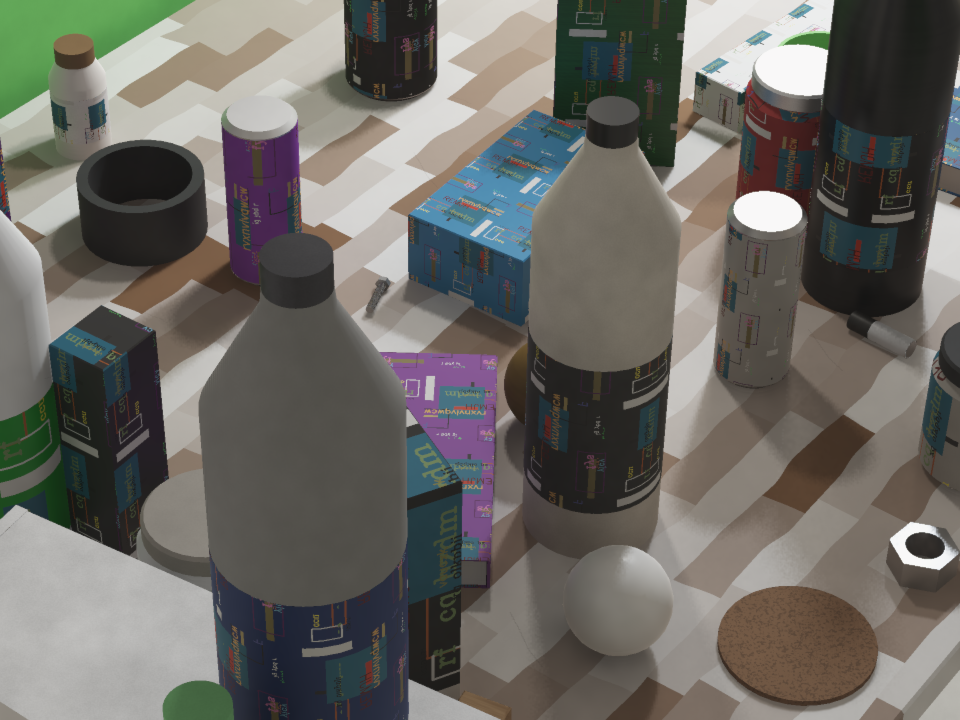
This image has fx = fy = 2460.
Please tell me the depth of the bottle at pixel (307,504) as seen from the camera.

I'd estimate 102 cm.

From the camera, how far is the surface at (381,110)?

The camera is 195 cm from the surface at (381,110).

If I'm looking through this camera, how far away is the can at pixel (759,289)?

About 163 cm from the camera.

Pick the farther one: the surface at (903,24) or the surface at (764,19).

That would be the surface at (764,19).

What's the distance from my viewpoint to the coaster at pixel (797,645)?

Somewhere near 150 cm.

